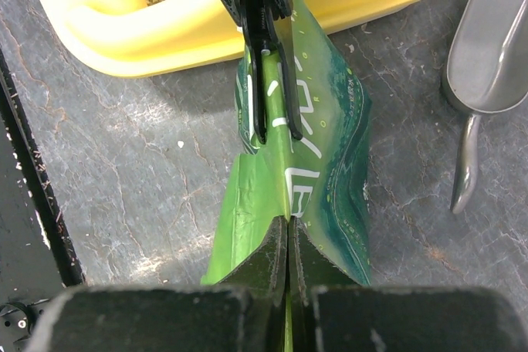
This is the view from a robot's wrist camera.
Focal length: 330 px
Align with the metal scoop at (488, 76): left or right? Right, as far as I can tell.
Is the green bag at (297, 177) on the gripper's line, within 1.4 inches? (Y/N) Y
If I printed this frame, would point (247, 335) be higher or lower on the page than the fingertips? Point (247, 335) is lower in the frame.
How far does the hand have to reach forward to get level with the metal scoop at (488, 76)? 21.5 centimeters forward.
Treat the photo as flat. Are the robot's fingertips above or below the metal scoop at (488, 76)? In the photo, the robot's fingertips are below the metal scoop at (488, 76).
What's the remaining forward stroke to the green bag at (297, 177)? Around 1.5 centimeters forward.
